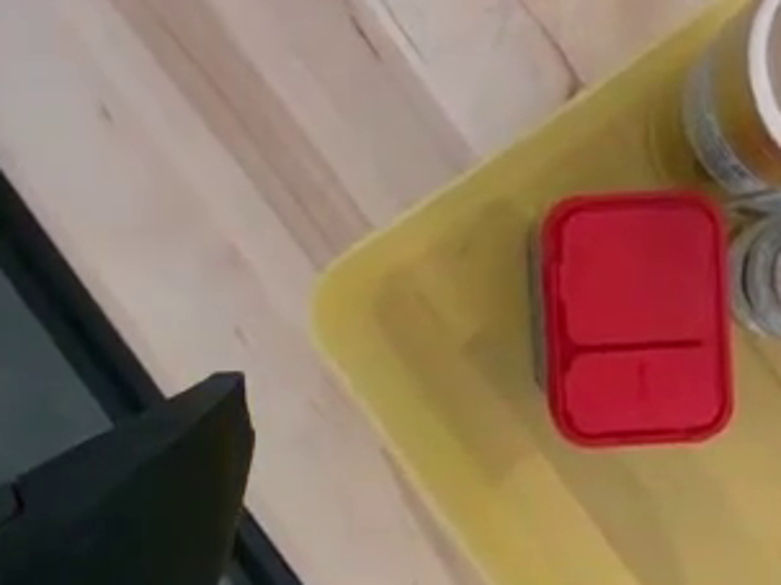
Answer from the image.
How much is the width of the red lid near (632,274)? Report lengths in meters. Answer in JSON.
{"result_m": 0.05}
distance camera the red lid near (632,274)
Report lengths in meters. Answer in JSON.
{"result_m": 0.22}
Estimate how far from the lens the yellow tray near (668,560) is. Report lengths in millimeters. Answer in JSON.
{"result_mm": 298}
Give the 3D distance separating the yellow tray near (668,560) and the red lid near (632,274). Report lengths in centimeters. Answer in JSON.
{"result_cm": 13}
